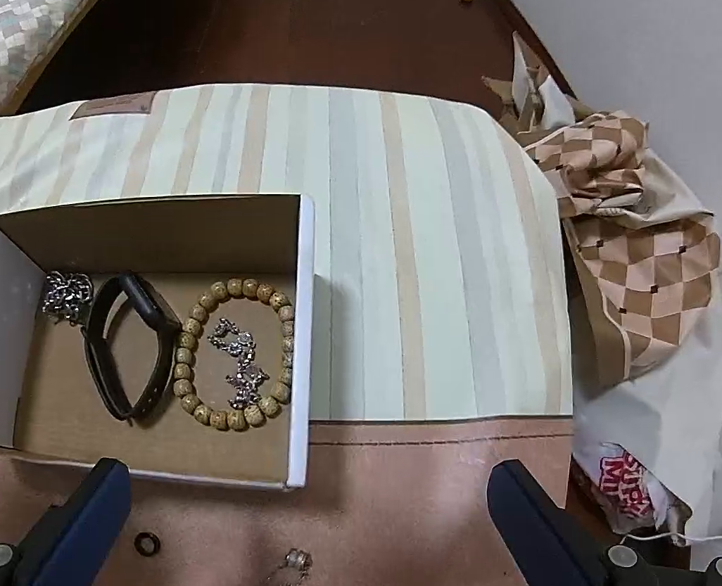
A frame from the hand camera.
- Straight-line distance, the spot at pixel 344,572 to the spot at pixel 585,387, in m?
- Estimated: 0.554 m.
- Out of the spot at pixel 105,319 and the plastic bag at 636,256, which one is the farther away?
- That would be the plastic bag at 636,256.
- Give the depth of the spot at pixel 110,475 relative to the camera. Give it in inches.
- 3.2 in or so.
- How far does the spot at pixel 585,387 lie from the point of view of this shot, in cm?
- I'd estimate 60.2 cm.
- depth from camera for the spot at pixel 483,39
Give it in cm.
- That's 118.6 cm.
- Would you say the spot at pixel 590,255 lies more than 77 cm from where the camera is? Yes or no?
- no
